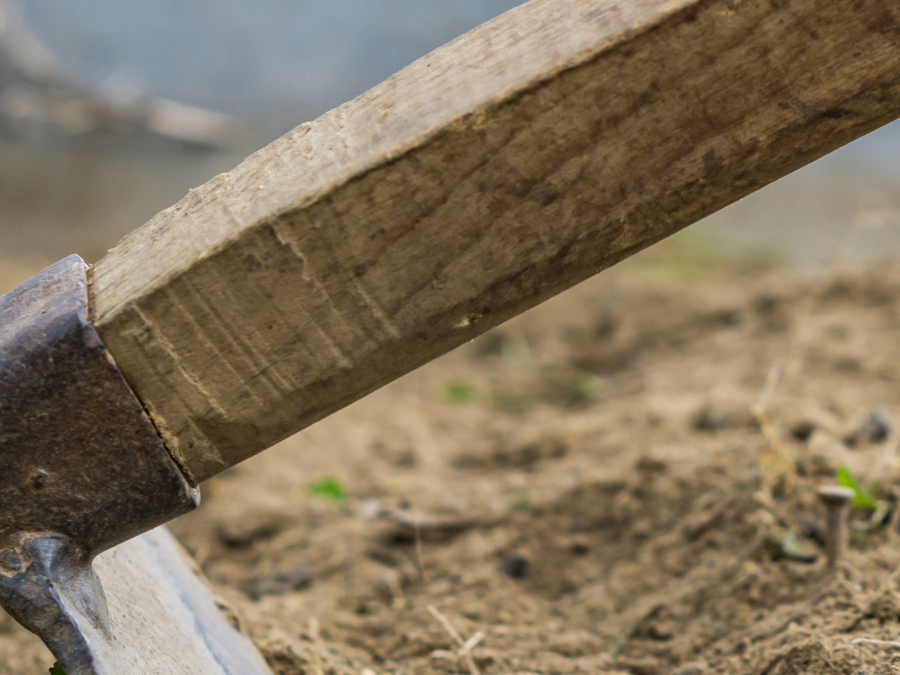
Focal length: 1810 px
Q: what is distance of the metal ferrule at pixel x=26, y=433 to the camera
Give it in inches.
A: Around 16.5 in.
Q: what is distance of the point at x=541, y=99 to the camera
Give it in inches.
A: Around 15.7 in.
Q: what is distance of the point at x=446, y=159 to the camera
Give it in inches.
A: Around 15.8 in.
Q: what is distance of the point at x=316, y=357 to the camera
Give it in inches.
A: Around 16.6 in.
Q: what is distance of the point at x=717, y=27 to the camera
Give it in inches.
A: Around 15.6 in.
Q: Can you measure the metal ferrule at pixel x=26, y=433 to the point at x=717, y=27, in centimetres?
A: It's about 18.0 cm.
